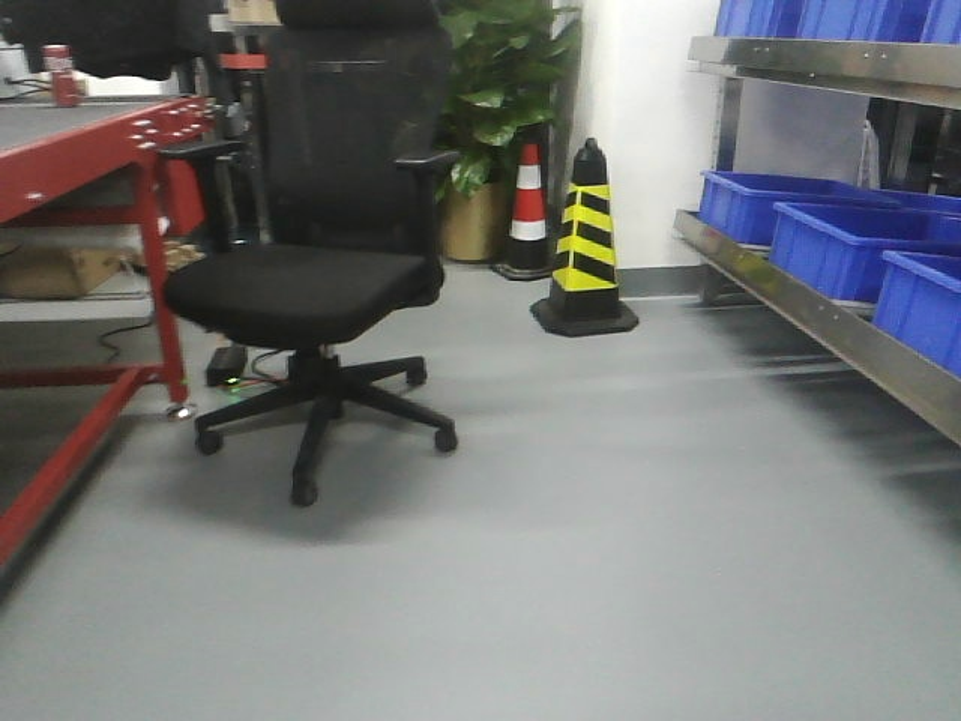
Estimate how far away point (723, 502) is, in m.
1.58
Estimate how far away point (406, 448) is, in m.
1.80
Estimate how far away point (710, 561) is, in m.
1.43
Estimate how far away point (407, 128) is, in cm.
180.5
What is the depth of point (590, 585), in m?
1.40
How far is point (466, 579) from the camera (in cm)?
140.5
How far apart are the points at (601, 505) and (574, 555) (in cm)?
18.9
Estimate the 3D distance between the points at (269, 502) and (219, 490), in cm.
13.8
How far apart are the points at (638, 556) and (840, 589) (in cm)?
36.0
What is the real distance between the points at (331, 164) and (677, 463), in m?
1.14
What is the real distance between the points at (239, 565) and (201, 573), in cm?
7.1
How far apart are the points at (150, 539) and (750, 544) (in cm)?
121.8
